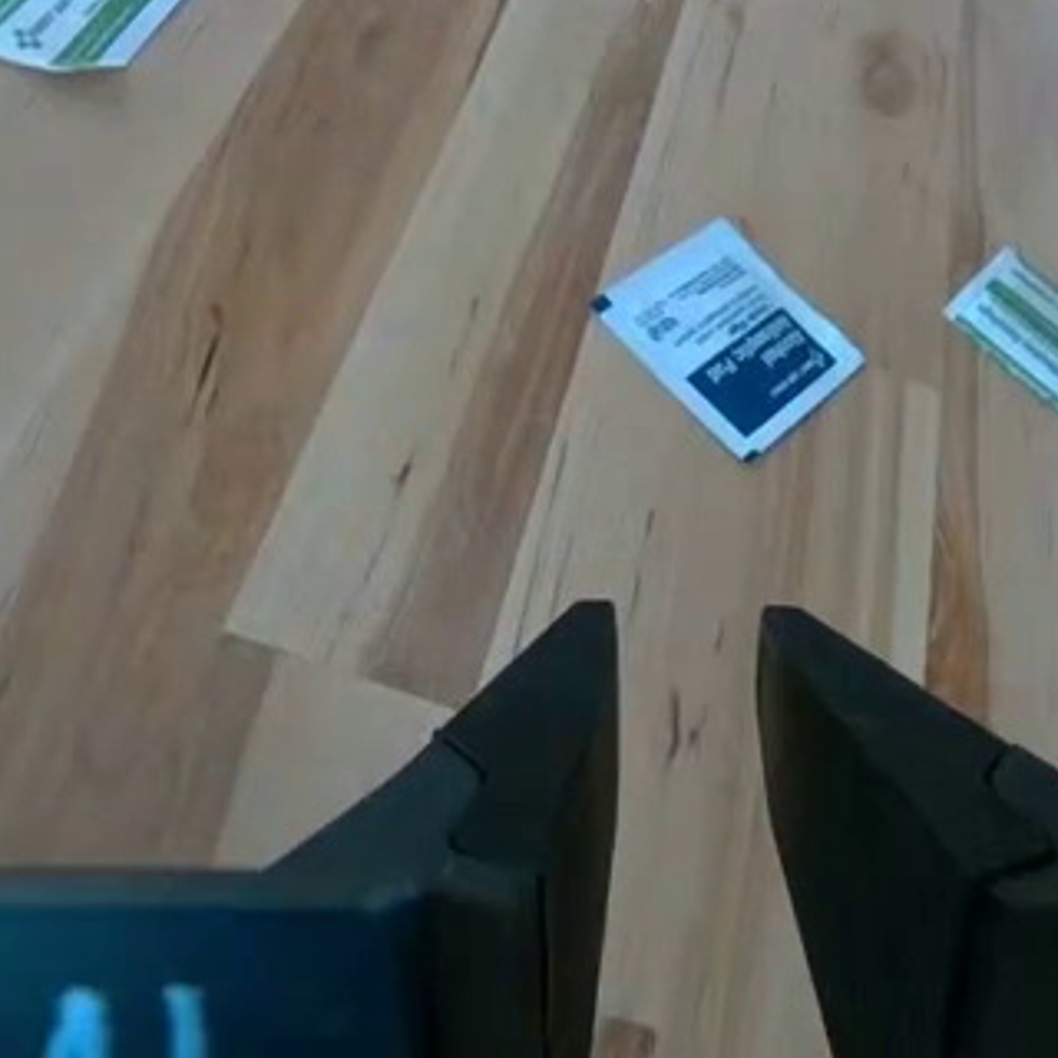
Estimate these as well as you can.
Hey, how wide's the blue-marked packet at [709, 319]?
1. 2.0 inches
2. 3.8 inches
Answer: 1
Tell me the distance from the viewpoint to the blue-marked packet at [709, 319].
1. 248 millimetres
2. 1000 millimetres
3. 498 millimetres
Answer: 1
